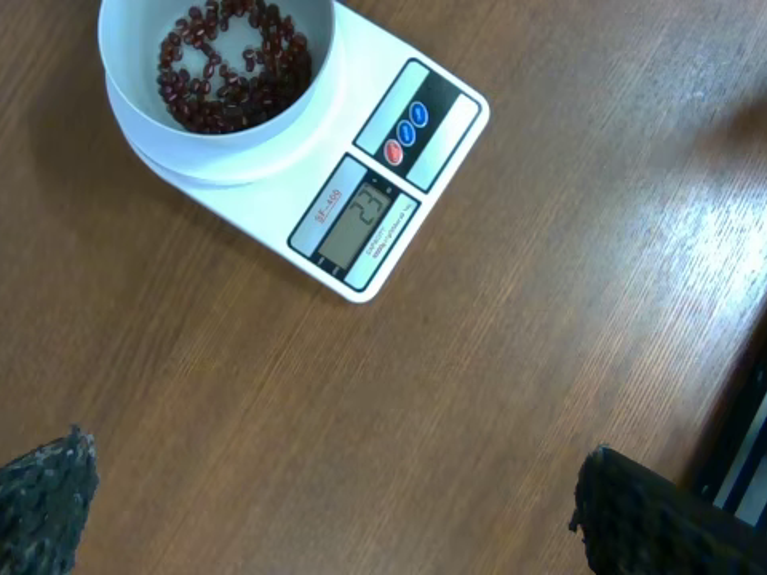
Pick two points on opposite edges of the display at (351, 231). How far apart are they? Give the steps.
Physical size ≈ 5.2 cm
Edge pixels: (331, 261), (379, 191)
Size in pixels = √((379 − 331)² + (261 − 191)²) = 85 px
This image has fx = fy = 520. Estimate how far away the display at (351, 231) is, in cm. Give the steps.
Depth = focal length × physical size / size in pixels = 520 × 5.2 / 85 = 31.8 cm
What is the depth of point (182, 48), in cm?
30.3
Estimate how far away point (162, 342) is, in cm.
32.8
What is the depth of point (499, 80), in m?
0.342
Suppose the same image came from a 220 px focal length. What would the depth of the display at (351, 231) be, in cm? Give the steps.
Depth = focal length × physical size / size in pixels = 220 × 5.2 / 85 = 13.5 cm
